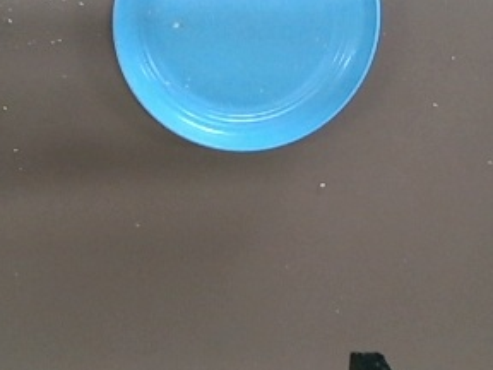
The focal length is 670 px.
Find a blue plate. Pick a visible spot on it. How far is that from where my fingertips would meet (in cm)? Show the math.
Where the fingertips would meet: at (156, 366), depth ≈ 16.4 cm
Blue plate: at (247, 14), depth ≈ 50.7 cm
Forward = object depth - fingertip depth = 50.7 - 16.4 = 34.3 cm
Right of the fingertips ≈ 4.8 cm
Down from the fingertips ≈ -13.9 cm
Distance = √(forward² + right² + down²) = √(34.3² + 4.8² + (-13.9)²) = 37.3 cm
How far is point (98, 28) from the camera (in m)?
0.510
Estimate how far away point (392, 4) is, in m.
0.521
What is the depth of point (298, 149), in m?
0.555
